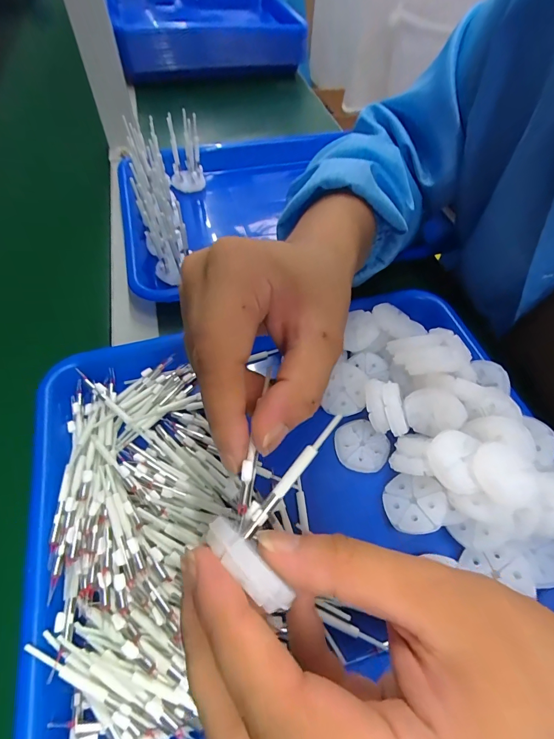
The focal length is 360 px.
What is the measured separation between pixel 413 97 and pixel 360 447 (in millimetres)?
282

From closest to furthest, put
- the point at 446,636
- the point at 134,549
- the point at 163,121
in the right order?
the point at 446,636 → the point at 134,549 → the point at 163,121

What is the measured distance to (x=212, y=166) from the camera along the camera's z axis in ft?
1.488

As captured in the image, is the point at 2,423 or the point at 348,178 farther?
the point at 2,423

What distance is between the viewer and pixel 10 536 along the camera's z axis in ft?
2.231

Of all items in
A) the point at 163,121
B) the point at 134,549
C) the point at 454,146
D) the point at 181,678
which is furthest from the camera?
the point at 163,121

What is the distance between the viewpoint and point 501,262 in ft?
0.931

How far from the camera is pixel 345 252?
220 mm

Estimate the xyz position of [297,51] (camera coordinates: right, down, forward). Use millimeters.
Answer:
(38, -585, 671)

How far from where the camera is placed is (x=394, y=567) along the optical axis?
126mm

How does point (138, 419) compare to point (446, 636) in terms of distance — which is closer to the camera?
point (446, 636)

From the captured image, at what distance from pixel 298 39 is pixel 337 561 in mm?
838

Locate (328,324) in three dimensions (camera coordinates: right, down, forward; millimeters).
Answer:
(25, -21, 173)

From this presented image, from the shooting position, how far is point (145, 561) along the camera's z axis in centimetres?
19.8

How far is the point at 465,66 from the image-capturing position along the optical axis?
0.256 meters

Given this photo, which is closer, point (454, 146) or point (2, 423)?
point (454, 146)

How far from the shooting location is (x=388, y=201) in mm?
265

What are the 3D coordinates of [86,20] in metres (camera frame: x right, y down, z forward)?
(-0.224, -0.410, 0.428)

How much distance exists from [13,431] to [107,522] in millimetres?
620

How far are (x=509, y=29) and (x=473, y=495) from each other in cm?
28.6

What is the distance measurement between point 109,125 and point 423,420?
79.3 centimetres

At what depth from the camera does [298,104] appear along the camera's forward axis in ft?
2.459

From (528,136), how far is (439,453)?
203 millimetres
